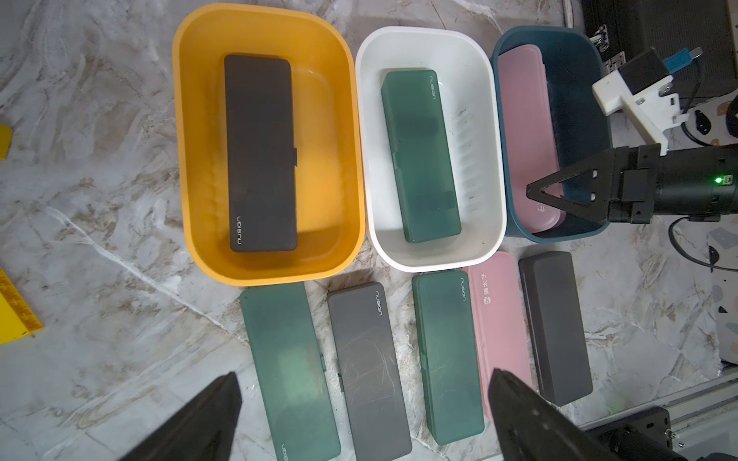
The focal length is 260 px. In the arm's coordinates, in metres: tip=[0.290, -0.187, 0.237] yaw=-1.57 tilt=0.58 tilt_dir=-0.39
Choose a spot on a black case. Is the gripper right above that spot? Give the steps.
Black case: at (262, 156)
Going straight down, the gripper lands at: (321, 295)
Error right in the picture ≈ -0.064 m
Error up in the picture ≈ 0.142 m
Picture right, in the arm's axes = (cos(yaw), sin(yaw)) = (cos(-1.57), sin(-1.57)) = (0.001, -1.000)
Picture up, in the arm's axes = (-sin(yaw), cos(yaw)) = (1.000, 0.001)
Move = error right × picture right + error up × picture up = -0.064 × (0.001, -1.000) + 0.142 × (1.000, 0.001) = (0.142, 0.064) m
Goal = tip + move = (0.290, -0.187) + (0.142, 0.064) = (0.432, -0.123) m
Distance to move = √(0.142² + 0.064²) = 0.156 m
Lined up (within 0.02 m)? 0.156 ≥ 0.02, so no
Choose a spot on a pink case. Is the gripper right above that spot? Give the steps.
Pink case: at (501, 332)
Going straight down, the gripper lands at: (321, 295)
Error right in the picture ≈ 0.234 m
Error up in the picture ≈ -0.052 m
Picture right, in the arm's axes = (cos(yaw), sin(yaw)) = (cos(-1.57), sin(-1.57)) = (0.001, -1.000)
Picture up, in the arm's axes = (-sin(yaw), cos(yaw)) = (1.000, 0.001)
Move = error right × picture right + error up × picture up = 0.234 × (0.001, -1.000) + (-0.052) × (1.000, 0.001) = (-0.052, -0.234) m
Goal = tip + move = (0.290, -0.187) + (-0.052, -0.234) = (0.238, -0.421) m
Distance to move = √((-0.052)² + (-0.234)²) = 0.240 m
Lined up (within 0.02 m)? 0.240 ≥ 0.02, so no
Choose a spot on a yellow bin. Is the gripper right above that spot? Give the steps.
Yellow bin: at (224, 29)
Going straight down, the gripper lands at: (321, 295)
Error right in the picture ≈ -0.098 m
Error up in the picture ≈ 0.248 m
Picture right, in the arm's axes = (cos(yaw), sin(yaw)) = (cos(-1.57), sin(-1.57)) = (0.001, -1.000)
Picture up, in the arm's axes = (-sin(yaw), cos(yaw)) = (1.000, 0.001)
Move = error right × picture right + error up × picture up = -0.098 × (0.001, -1.000) + 0.248 × (1.000, 0.001) = (0.248, 0.098) m
Goal = tip + move = (0.290, -0.187) + (0.248, 0.098) = (0.538, -0.089) m
Distance to move = √(0.248² + 0.098²) = 0.267 m
Lined up (within 0.02 m)? 0.267 ≥ 0.02, so no
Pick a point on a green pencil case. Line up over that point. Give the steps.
Green pencil case: at (288, 357)
Going straight down, the gripper lands at: (321, 295)
Error right in the picture ≈ -0.037 m
Error up in the picture ≈ -0.058 m
Picture right, in the arm's axes = (cos(yaw), sin(yaw)) = (cos(-1.57), sin(-1.57)) = (0.001, -1.000)
Picture up, in the arm's axes = (-sin(yaw), cos(yaw)) = (1.000, 0.001)
Move = error right × picture right + error up × picture up = -0.037 × (0.001, -1.000) + (-0.058) × (1.000, 0.001) = (-0.058, 0.037) m
Goal = tip + move = (0.290, -0.187) + (-0.058, 0.037) = (0.232, -0.150) m
Distance to move = √((-0.058)² + 0.037²) = 0.069 m
Lined up to begin with (within 0.02 m)? 0.069 ≥ 0.02, so no
